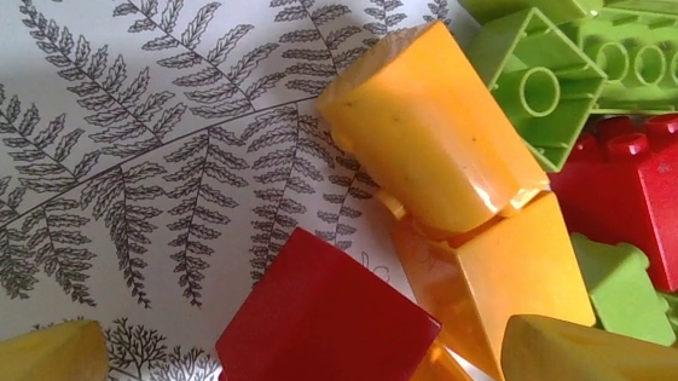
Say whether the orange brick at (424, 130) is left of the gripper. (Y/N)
N.

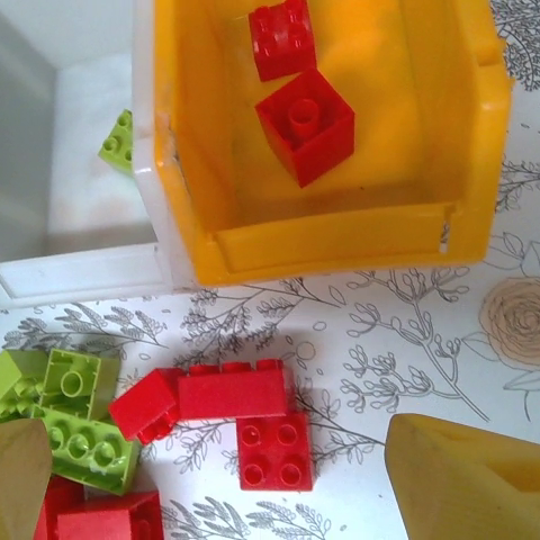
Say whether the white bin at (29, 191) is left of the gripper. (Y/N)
Y.

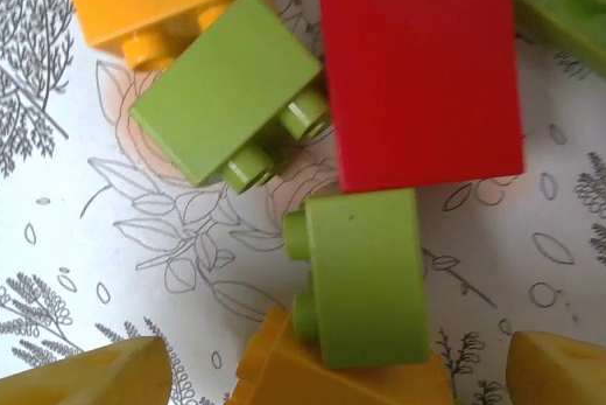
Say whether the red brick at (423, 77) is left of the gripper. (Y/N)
N.

